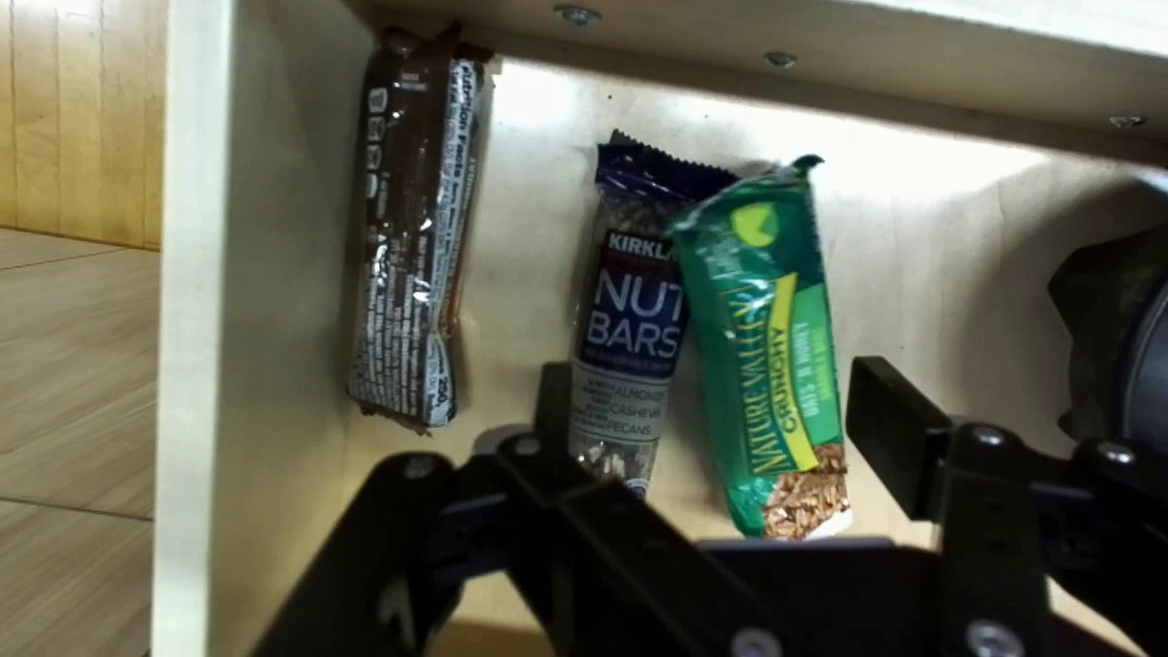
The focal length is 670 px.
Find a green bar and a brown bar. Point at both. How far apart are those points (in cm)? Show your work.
Green bar: pixel (763, 348), depth: about 20.4 cm
Brown bar: pixel (406, 237), depth: about 20.7 cm
Offset across the image: about 11.5 cm
Depth offset = 20.7 - 20.4 = 0.3 cm
Distance = sqrt(offset across the image^2 + depth offset^2) = sqrt(11.5^2 + 0.3^2) = 11.5 cm
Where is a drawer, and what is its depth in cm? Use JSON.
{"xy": [195, 365], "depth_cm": 15.3}
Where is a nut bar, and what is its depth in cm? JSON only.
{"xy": [630, 318], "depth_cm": 21.3}
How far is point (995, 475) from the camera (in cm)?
10.4
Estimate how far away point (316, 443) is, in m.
0.217
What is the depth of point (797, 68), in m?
0.204
